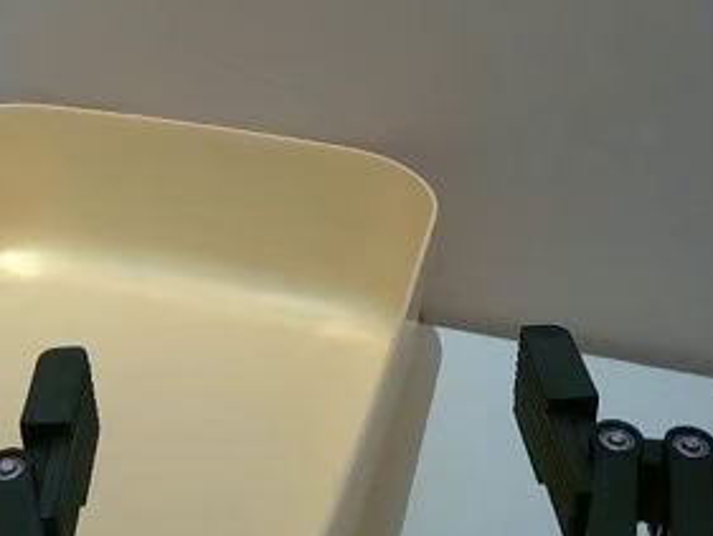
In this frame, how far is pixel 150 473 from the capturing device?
37.8 centimetres

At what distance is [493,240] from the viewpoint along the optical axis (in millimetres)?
447

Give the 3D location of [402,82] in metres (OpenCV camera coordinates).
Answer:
(0.019, -0.078, 0.418)

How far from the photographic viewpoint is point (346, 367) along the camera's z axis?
1.432 ft

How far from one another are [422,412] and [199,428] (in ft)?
0.295

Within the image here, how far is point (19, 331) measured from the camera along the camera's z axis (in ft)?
1.459

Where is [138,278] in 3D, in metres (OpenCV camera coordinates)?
(-0.105, 0.005, 0.478)

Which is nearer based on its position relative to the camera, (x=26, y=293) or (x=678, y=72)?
(x=678, y=72)

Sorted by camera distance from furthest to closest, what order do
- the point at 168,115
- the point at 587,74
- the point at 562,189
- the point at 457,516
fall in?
the point at 168,115 > the point at 562,189 > the point at 587,74 > the point at 457,516

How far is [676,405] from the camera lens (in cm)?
43.0

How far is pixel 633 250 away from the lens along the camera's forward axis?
0.433 m

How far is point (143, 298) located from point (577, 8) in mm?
234

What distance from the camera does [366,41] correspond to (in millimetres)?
412

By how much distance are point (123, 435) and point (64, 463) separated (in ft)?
0.797

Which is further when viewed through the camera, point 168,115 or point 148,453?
point 168,115

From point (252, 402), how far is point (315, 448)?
37mm

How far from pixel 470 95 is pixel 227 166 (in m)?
0.116

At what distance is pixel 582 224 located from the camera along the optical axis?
433mm

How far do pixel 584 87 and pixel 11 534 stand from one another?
31.2cm

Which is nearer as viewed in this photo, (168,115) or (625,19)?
(625,19)

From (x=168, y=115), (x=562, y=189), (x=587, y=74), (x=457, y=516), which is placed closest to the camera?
(x=457, y=516)

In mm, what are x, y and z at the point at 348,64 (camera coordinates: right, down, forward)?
(-3, -87, 420)

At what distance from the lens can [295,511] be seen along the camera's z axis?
367 millimetres
